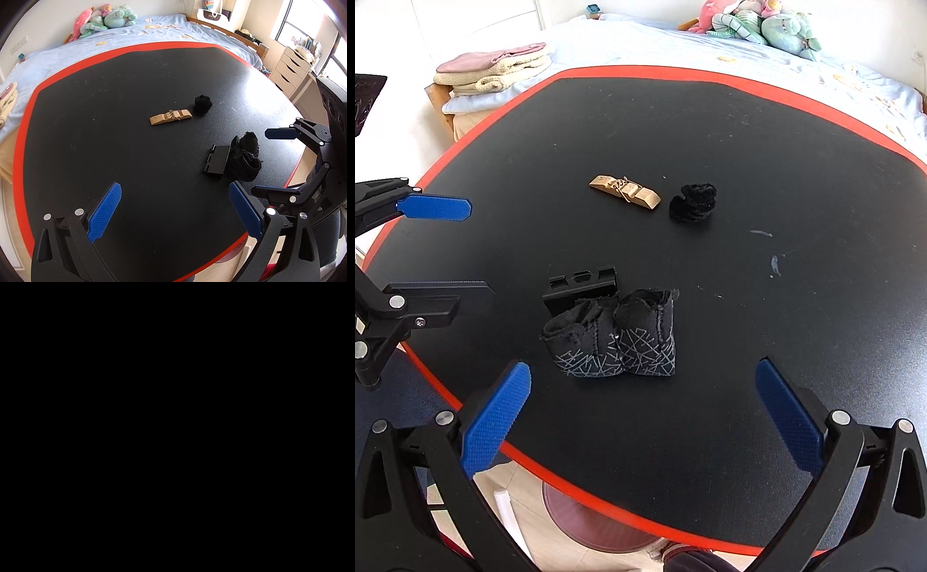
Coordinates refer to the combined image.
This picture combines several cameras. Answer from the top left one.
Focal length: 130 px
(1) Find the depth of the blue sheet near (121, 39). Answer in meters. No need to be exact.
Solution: Roughly 0.53 m.
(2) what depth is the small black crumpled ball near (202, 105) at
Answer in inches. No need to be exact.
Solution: Approximately 7 in.
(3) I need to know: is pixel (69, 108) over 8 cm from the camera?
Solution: Yes
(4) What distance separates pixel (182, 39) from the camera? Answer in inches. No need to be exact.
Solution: Approximately 23 in.
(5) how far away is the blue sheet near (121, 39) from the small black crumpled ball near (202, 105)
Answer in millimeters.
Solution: The distance is about 736 mm.
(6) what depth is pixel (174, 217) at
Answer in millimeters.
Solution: Roughly 124 mm.
